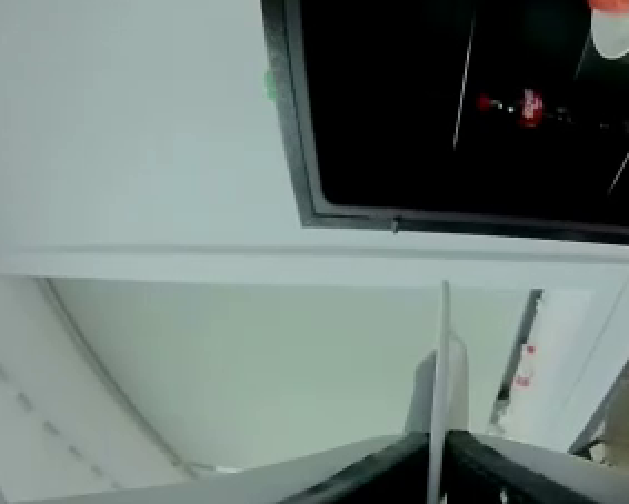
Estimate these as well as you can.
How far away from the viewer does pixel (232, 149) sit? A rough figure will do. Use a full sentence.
As far as I can tell, pixel (232, 149) is 78 cm from the camera.
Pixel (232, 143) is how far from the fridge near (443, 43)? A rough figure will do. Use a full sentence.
The estimated distance from pixel (232, 143) to the fridge near (443, 43) is 50 cm.
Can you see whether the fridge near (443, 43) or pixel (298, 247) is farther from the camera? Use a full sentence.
Of the fridge near (443, 43) and pixel (298, 247), the more distant from the viewpoint is pixel (298, 247).
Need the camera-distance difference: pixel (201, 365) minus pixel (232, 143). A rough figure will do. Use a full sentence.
The depth of pixel (201, 365) exceeds that of pixel (232, 143) by 71 cm.
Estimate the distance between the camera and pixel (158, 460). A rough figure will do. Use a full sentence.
Measured from the camera, pixel (158, 460) is 220 cm away.
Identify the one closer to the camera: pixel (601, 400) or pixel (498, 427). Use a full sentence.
Comparing pixel (601, 400) with pixel (498, 427), the nearer to the camera is pixel (601, 400).
